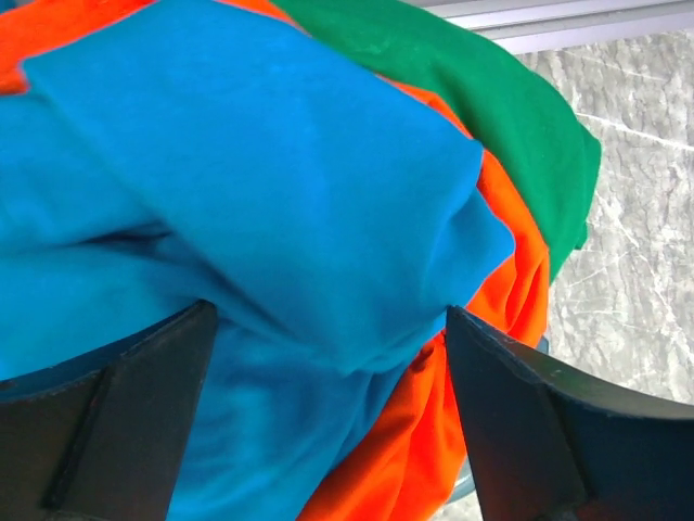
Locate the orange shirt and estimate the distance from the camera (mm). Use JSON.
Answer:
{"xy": [434, 433], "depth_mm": 215}

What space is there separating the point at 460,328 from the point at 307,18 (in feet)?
0.39

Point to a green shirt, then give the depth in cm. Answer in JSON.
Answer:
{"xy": [476, 109], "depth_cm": 17.2}

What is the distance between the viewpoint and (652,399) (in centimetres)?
7.1

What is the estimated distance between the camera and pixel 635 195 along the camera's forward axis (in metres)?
0.33

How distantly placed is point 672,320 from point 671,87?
0.19 meters

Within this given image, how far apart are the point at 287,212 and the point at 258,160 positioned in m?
0.02

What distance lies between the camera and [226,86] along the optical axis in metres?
0.12

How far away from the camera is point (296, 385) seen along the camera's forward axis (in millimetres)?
170

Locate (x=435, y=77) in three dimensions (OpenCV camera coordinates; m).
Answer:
(0.035, -0.073, 0.165)

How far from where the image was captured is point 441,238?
0.489 feet

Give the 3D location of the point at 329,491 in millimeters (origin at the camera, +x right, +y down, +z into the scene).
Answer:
(-7, 105, 194)

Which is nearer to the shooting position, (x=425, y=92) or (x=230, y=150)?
(x=230, y=150)

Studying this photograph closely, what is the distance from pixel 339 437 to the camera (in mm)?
184

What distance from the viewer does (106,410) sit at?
0.08 metres

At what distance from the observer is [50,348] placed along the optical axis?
13.0 cm

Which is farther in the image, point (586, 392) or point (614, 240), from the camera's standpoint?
point (614, 240)

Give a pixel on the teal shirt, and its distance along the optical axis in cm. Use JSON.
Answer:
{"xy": [251, 185], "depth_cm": 12.8}

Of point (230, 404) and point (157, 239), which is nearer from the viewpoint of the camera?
point (157, 239)

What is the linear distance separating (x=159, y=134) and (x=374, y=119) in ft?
0.21
